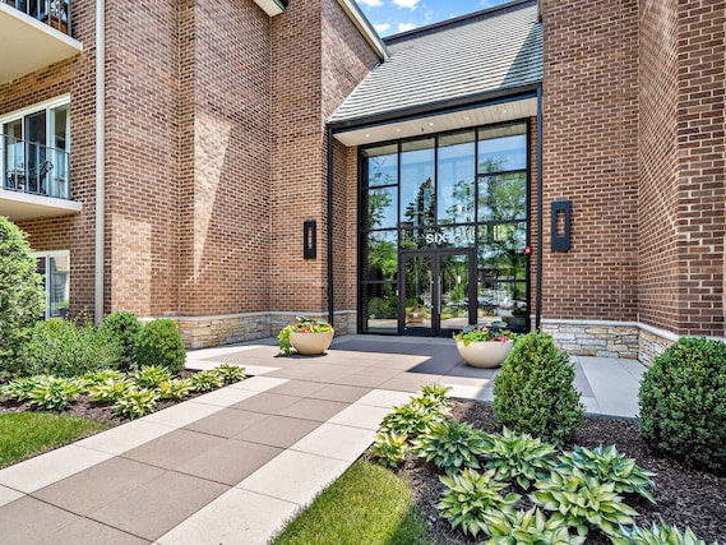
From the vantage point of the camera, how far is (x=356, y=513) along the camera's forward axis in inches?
100

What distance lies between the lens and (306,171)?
10.6m

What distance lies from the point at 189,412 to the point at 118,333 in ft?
9.31

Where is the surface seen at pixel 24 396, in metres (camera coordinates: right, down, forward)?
(-3.97, 1.45, 4.82)

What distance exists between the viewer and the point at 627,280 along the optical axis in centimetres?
741

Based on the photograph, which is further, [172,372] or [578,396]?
[172,372]

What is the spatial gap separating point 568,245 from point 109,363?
26.4 ft

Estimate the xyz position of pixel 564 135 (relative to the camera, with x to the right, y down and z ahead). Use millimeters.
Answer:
(3845, -2606, 7834)

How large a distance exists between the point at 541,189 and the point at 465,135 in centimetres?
319

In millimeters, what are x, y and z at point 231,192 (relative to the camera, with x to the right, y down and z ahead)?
(-3115, -1908, 9721)

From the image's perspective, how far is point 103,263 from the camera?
761 cm

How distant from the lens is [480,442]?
3199 mm

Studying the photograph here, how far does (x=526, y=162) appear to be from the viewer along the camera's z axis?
9.80 m

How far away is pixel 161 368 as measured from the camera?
19.1 ft

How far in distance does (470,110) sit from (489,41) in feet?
13.7

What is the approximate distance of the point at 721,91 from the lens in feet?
16.0

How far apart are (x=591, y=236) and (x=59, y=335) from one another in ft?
29.7

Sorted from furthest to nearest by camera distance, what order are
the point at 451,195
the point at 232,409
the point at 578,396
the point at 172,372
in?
the point at 451,195
the point at 172,372
the point at 232,409
the point at 578,396

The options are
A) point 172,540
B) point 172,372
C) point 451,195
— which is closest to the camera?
point 172,540

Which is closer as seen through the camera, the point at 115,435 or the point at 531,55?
the point at 115,435

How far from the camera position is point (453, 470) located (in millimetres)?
2999

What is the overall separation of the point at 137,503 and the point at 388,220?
9455mm

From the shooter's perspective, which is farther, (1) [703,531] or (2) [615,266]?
(2) [615,266]
